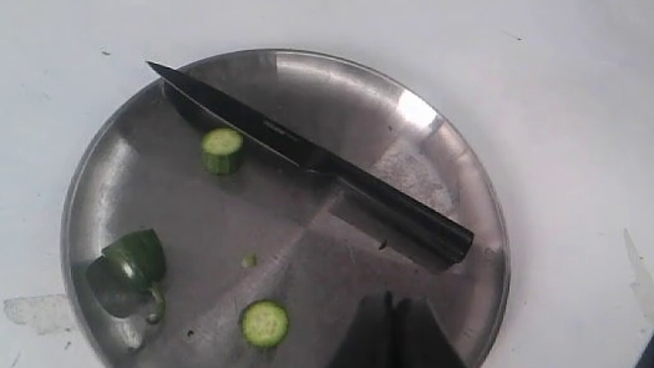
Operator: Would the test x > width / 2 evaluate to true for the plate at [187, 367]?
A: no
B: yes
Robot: A
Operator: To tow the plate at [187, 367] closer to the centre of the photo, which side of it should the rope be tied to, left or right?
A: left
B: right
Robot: B
